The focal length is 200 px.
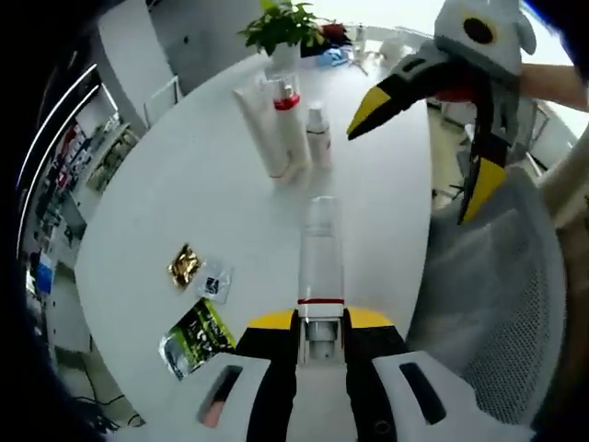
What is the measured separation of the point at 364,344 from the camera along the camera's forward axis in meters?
0.07

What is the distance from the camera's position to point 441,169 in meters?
1.10

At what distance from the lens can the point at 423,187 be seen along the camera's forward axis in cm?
28.2

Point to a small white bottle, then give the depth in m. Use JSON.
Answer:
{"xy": [318, 134], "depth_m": 0.246}

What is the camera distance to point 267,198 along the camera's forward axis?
1.004 ft

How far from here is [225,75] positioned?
0.76 m

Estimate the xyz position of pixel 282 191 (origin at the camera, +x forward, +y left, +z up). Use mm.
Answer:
(309, 51, 56)

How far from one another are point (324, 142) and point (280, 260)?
175 mm

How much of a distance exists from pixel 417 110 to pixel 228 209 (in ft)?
1.65

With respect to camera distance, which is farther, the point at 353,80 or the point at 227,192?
the point at 353,80

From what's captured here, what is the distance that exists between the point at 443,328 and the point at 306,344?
181 millimetres

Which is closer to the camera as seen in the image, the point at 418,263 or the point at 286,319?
the point at 286,319

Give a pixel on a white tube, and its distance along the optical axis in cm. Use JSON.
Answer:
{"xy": [260, 126], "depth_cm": 19.9}

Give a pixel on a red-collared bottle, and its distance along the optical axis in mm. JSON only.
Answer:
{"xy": [291, 125], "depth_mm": 243}

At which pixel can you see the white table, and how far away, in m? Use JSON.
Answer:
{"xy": [185, 185], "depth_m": 0.355}

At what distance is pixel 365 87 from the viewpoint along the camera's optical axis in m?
0.47

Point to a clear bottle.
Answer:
[321,254]

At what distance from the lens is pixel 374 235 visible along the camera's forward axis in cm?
25.7

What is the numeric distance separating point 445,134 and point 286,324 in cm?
186.7

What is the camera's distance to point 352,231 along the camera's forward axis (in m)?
0.26

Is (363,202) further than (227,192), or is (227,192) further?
(227,192)

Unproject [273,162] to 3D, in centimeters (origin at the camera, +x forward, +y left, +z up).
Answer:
(25.3, 5.5, 8.7)
